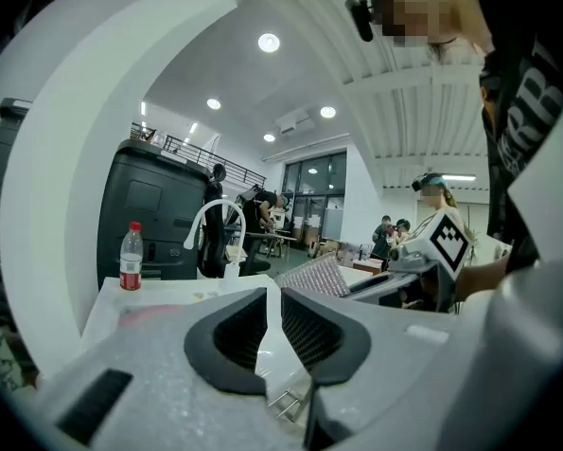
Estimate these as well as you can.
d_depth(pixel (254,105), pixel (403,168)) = 4.7 ft
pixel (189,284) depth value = 1.5 ft
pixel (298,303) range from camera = 0.3 ft
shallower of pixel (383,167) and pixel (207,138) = pixel (383,167)
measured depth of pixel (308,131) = 16.8 ft
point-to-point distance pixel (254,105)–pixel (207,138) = 8.4 ft
